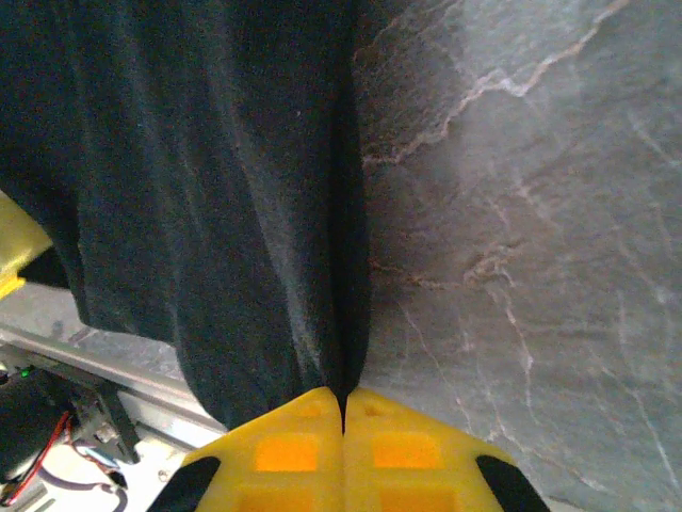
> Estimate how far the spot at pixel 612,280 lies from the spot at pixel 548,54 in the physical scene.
4.4 cm
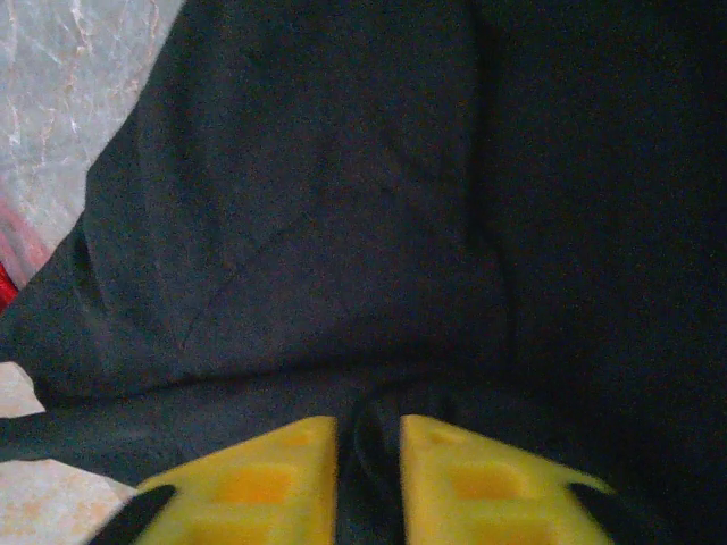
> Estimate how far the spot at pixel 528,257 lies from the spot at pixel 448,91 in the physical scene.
3.8 cm
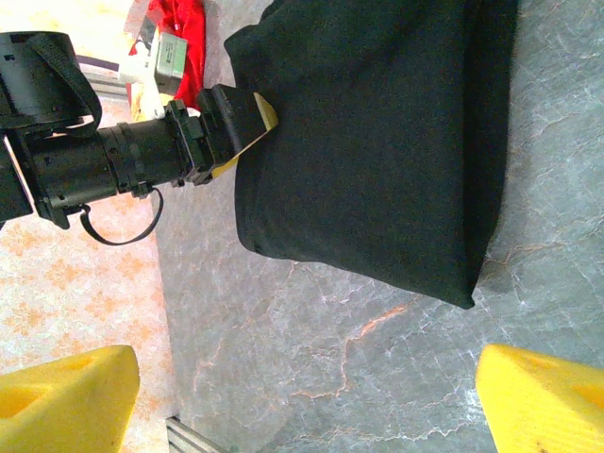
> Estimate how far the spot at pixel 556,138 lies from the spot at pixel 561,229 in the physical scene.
4.7 cm
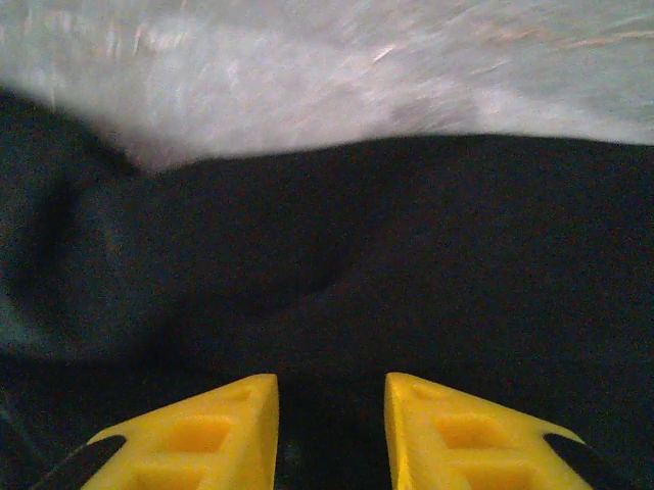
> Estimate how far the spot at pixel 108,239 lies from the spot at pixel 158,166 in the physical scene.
3.4 cm
